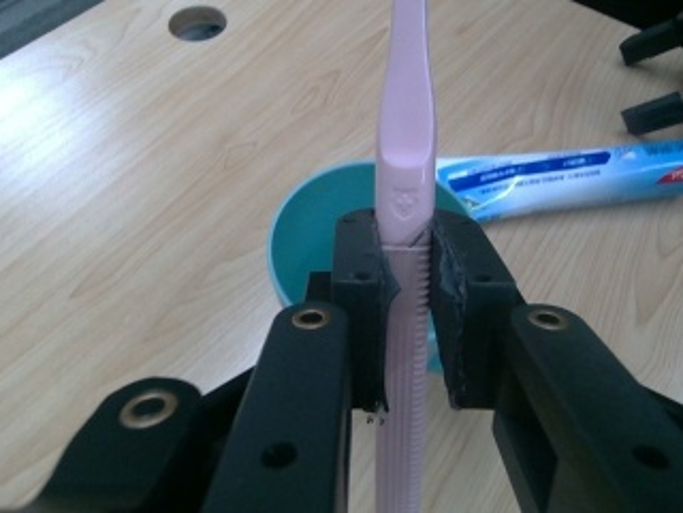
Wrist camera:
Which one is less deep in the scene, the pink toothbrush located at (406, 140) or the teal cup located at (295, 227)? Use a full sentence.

The pink toothbrush located at (406, 140) and the teal cup located at (295, 227) differ in depth, and the closer of them is the pink toothbrush.

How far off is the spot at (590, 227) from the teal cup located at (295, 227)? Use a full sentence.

From the teal cup located at (295, 227) to the spot at (590, 227) it is 0.216m.

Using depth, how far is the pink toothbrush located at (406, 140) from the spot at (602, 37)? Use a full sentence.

In the real scene, the pink toothbrush located at (406, 140) and the spot at (602, 37) are separated by 0.433m, point to point.

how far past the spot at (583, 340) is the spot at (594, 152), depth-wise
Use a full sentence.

The distance from the camera to the spot at (594, 152) exceeds that to the spot at (583, 340) by 0.234m.

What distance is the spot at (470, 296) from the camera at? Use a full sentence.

Seen from the camera, the spot at (470, 296) lies at a depth of 0.076m.

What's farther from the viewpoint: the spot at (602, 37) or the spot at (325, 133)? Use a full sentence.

Comparing how far the spot at (602, 37) and the spot at (325, 133) are from the camera, the farther is the spot at (602, 37).

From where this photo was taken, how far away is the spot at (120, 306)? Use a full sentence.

In this image, the depth of the spot at (120, 306) is roughly 0.280m.

